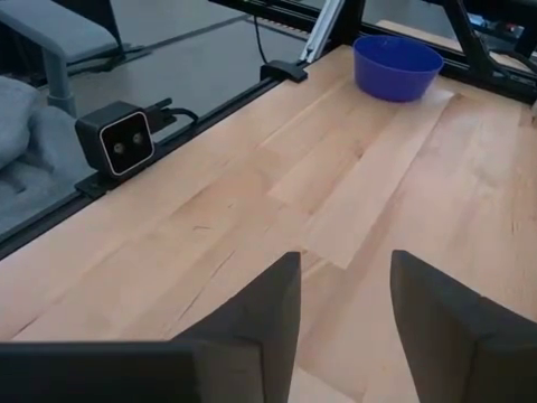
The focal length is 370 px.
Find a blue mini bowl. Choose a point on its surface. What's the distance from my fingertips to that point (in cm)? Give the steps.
Where the fingertips would meet: pixel (350, 267), depth ≈ 10.9 cm
Blue mini bowl: pixel (401, 78), depth ≈ 44.6 cm
Forward = object depth - fingertip depth = 44.6 - 10.9 = 33.7 cm
Right of the fingertips ≈ 9.5 cm
Down from the fingertips ≈ -17.4 cm
Total distance = √(forward² + right² + down²) = √(33.7² + 9.5² + (-17.4)²) = 39.1 cm
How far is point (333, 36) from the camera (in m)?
0.573
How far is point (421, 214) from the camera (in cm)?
32.2
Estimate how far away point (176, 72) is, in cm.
230.1
